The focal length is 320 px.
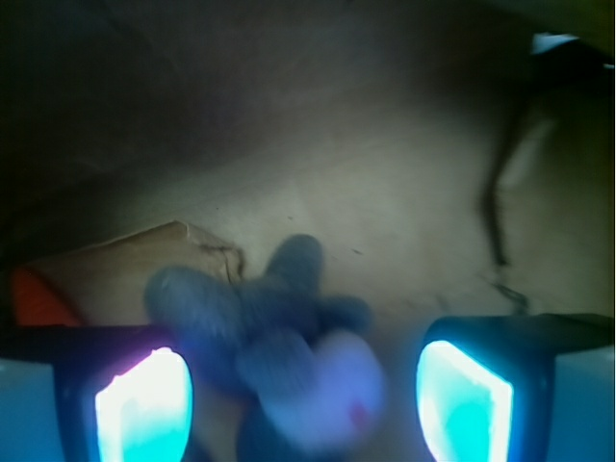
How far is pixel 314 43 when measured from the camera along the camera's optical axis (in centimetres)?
9.5

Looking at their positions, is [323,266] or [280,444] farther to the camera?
[323,266]

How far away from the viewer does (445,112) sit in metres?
0.121

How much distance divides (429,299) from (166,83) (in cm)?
11.5

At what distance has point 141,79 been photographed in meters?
0.081

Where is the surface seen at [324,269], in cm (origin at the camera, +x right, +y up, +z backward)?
(1.2, -1.2, -11.7)

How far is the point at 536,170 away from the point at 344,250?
0.273 ft

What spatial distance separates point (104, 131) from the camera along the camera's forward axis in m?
0.088

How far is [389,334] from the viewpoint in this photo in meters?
0.118

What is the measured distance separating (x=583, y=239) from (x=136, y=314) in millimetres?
179

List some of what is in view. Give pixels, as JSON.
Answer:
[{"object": "gray animal", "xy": [289, 346]}]

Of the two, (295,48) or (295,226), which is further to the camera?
(295,226)

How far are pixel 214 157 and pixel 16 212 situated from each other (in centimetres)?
6.5

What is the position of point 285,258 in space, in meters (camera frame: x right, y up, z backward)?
(-0.002, -0.008, -0.106)

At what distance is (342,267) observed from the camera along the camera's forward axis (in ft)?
0.386

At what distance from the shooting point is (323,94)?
11.0 centimetres

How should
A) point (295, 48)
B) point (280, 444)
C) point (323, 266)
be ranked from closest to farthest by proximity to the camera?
point (280, 444), point (295, 48), point (323, 266)

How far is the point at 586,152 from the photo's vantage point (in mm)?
119
